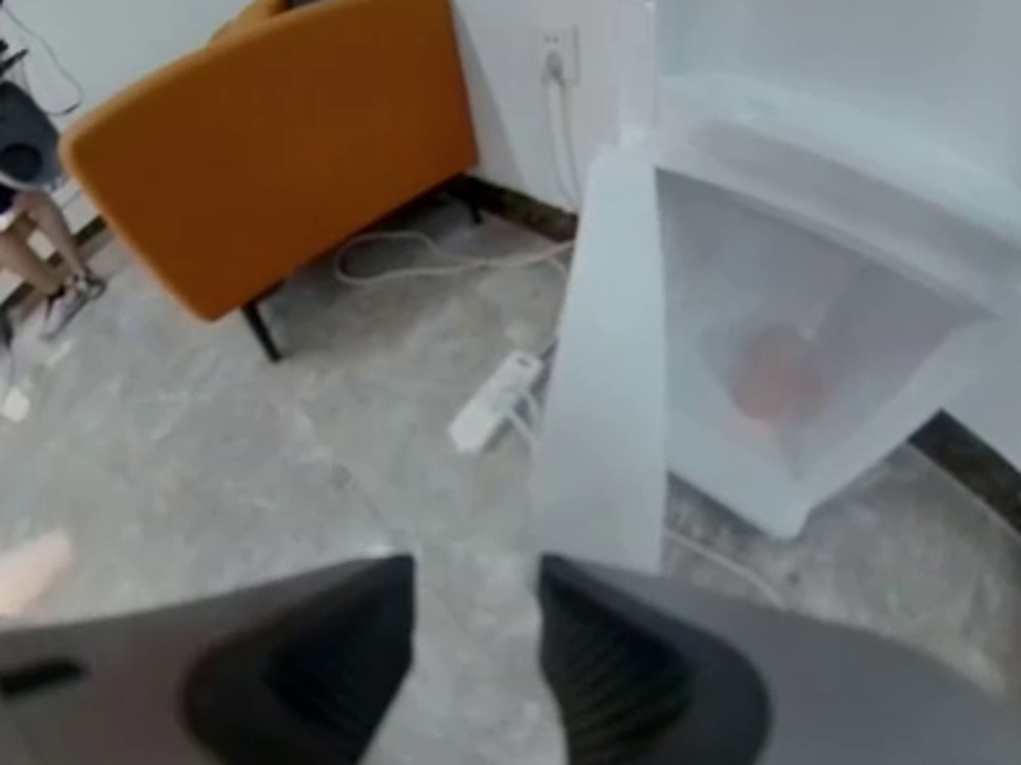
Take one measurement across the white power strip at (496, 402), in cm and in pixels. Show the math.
Physical span ≈ 18.4 cm
Endpoints: (457, 449), (534, 357)
Span in pixels = √((534 − 457)² + (449 − 357)²) = 120 px
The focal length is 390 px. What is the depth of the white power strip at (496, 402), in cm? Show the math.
Distance = focal length × physical span ÷ span in pixels = 390 × 18.4 ÷ 120 = 59.8 cm
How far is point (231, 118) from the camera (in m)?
0.461
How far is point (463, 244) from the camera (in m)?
0.880
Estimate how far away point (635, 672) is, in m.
0.060
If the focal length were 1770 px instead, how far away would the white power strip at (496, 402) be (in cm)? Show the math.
Distance = focal length × physical span ÷ span in pixels = 1770 × 18.4 ÷ 120 = 271.4 cm
